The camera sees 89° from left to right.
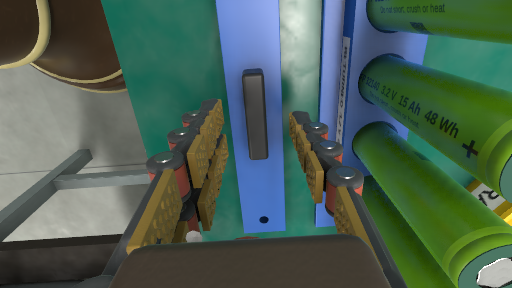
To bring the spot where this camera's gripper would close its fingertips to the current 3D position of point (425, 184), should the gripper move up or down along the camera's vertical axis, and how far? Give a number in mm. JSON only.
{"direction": "down", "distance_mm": 25}

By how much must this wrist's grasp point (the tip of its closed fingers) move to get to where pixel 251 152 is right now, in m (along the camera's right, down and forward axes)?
(-0.005, 0.011, 0.039)

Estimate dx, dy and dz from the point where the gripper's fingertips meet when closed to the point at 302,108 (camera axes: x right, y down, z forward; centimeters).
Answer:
(4.0, -2.7, 5.9)

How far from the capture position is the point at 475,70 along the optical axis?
21.5 centimetres

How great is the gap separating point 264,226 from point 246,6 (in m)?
0.204

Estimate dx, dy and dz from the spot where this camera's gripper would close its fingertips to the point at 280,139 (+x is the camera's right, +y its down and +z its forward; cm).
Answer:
(2.0, 0.0, 5.9)

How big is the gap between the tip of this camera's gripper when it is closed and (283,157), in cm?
7.3

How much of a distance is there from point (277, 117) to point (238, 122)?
3.3cm

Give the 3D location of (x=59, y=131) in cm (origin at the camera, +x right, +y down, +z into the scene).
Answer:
(-82.6, -5.3, 109.5)

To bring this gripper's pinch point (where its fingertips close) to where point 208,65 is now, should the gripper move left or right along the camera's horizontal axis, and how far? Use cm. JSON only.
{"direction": "left", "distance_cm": 3.9}

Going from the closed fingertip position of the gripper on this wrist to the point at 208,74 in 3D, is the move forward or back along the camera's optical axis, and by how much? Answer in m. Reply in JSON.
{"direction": "forward", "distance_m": 0.045}

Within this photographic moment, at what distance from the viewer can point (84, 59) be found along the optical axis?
686 millimetres

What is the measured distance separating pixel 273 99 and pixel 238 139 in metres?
0.046

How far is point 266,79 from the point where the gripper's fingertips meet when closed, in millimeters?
59

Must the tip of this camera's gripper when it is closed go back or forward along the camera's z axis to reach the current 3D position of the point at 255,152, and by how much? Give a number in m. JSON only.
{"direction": "forward", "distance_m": 0.039}

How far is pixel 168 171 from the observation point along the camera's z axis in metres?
0.097

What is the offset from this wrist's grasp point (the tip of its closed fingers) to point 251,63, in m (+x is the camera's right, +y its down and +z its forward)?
(-0.004, -0.057, 0.030)

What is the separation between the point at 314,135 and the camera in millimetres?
147

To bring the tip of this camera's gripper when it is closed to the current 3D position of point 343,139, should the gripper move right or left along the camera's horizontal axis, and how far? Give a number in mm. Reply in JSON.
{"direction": "right", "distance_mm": 70}

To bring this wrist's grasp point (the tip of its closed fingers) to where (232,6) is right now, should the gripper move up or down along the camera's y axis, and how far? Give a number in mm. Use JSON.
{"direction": "up", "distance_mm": 92}
